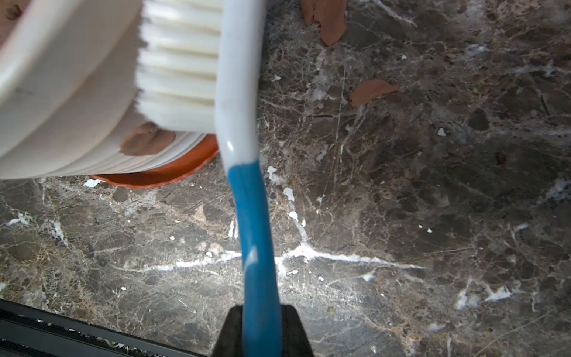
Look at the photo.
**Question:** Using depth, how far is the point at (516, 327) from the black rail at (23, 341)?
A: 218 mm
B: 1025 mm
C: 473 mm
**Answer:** C: 473 mm

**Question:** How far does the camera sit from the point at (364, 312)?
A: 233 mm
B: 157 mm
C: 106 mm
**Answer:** A: 233 mm

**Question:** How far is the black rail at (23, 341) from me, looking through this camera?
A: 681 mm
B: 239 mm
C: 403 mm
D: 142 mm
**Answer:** B: 239 mm

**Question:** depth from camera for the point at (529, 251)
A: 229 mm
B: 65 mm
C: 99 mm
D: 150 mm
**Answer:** A: 229 mm

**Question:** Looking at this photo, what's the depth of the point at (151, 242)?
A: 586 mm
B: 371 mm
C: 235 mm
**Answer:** C: 235 mm

